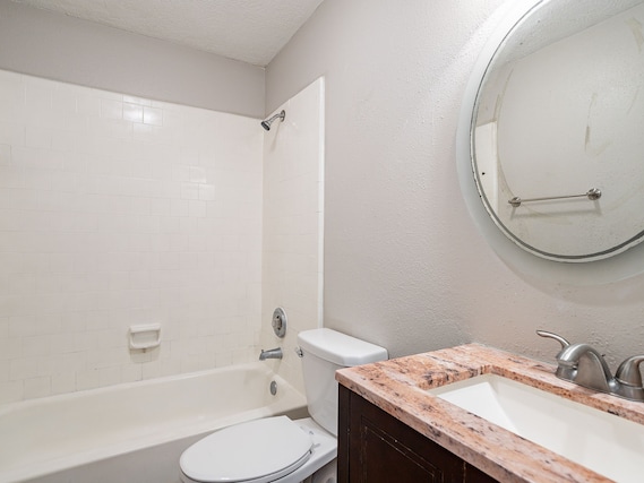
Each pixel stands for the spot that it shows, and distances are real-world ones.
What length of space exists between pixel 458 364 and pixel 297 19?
2.02 m

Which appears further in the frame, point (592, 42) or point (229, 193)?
point (229, 193)

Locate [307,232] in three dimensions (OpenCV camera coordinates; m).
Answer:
(-0.09, -0.05, 1.90)

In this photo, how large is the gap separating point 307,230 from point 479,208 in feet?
3.41

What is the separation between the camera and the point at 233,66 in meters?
2.43

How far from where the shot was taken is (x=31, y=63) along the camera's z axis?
1865 mm

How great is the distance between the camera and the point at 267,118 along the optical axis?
2477 millimetres

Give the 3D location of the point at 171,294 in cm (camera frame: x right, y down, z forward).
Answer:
(-101, 36, 222)

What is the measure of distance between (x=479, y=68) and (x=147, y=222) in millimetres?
2007

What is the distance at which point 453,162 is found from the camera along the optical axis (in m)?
1.11

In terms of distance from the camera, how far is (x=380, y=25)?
141 cm

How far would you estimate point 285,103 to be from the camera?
2189mm

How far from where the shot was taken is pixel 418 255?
4.04 feet

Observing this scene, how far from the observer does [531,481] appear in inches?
17.0

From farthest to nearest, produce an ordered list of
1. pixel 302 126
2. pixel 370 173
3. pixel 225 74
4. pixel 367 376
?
pixel 225 74, pixel 302 126, pixel 370 173, pixel 367 376

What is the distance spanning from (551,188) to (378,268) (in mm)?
697

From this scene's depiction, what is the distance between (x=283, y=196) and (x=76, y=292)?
54.2 inches

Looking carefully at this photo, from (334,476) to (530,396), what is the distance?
0.98 m

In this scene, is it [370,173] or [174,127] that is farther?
[174,127]

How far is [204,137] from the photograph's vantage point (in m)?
2.33

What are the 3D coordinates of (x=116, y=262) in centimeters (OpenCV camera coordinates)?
(-129, 13, 207)

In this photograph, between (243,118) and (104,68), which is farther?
(243,118)

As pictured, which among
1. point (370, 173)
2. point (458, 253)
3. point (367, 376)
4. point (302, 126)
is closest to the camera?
point (367, 376)
